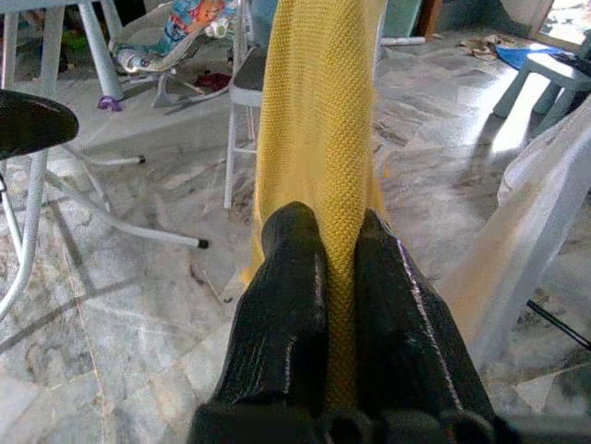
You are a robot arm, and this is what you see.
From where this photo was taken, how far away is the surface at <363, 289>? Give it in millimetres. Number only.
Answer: 65
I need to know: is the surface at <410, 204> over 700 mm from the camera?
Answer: yes
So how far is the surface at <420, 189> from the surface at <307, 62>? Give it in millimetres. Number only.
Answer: 1299
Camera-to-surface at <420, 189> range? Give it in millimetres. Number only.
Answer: 1312
